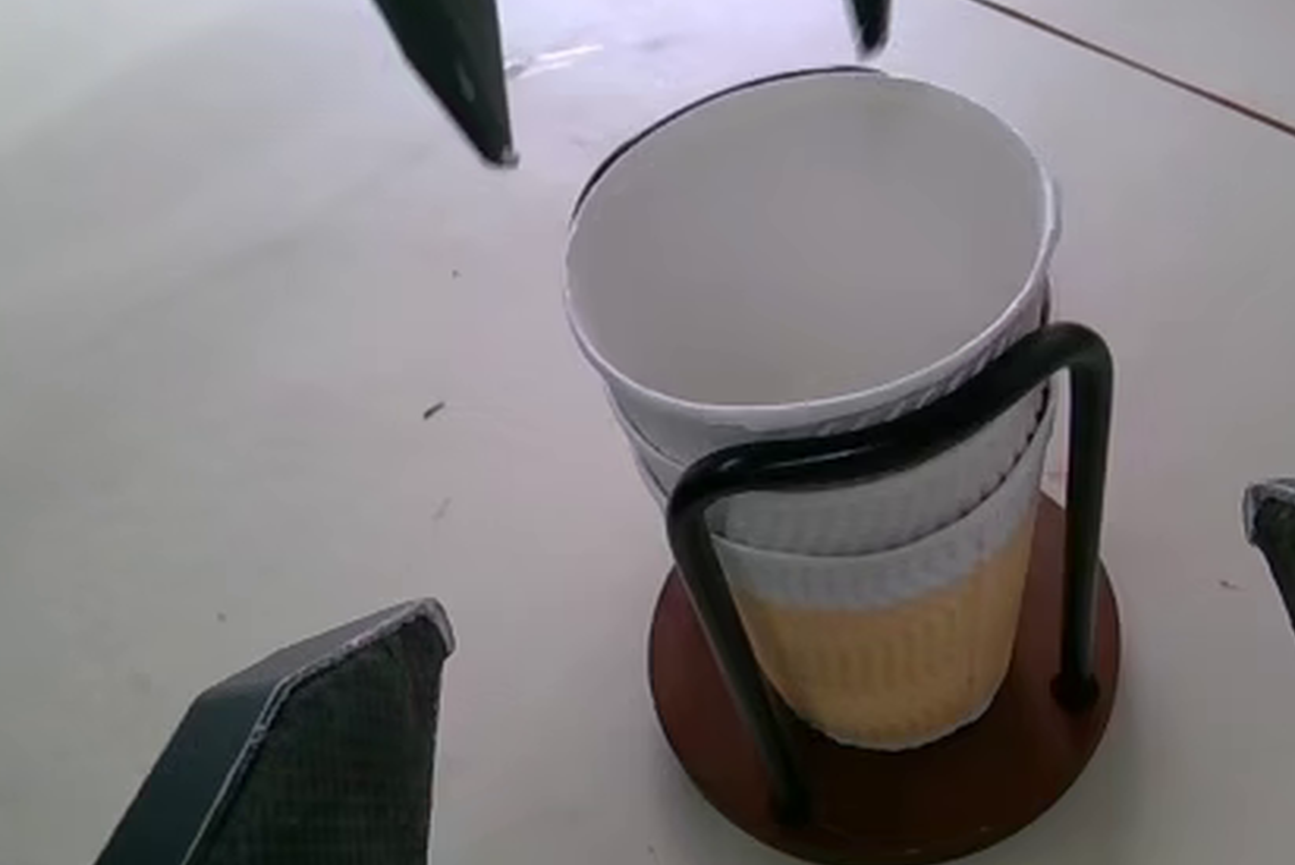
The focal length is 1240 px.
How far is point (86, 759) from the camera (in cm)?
28.3
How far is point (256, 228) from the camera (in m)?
0.393
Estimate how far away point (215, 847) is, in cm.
6.6
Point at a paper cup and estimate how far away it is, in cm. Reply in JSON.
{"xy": [799, 256], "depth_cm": 19.7}
